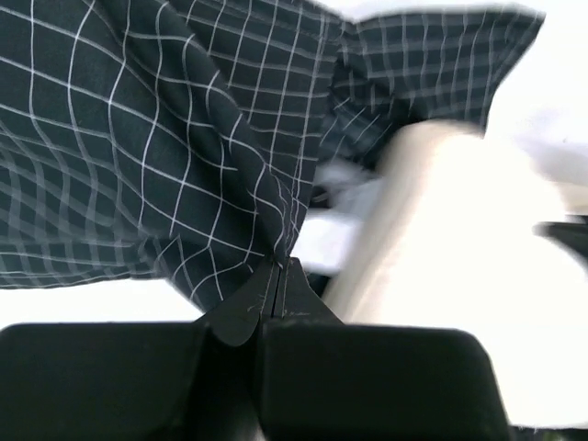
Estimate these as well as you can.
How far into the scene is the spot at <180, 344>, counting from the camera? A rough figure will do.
Roughly 4 cm

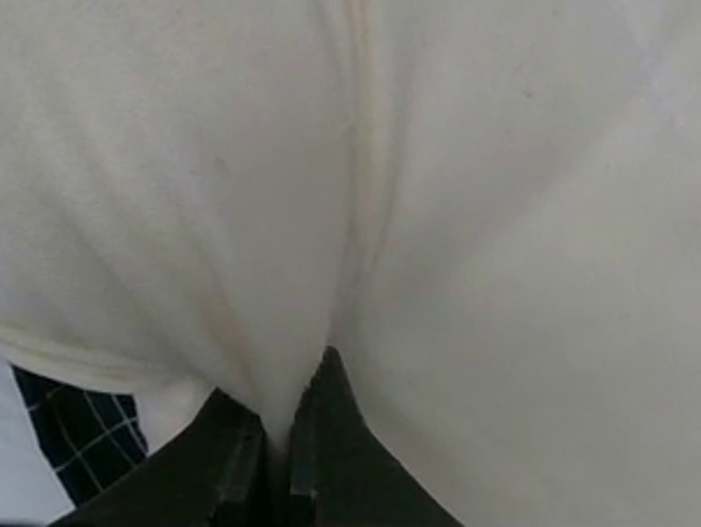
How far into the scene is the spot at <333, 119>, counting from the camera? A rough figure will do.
Roughly 17 cm

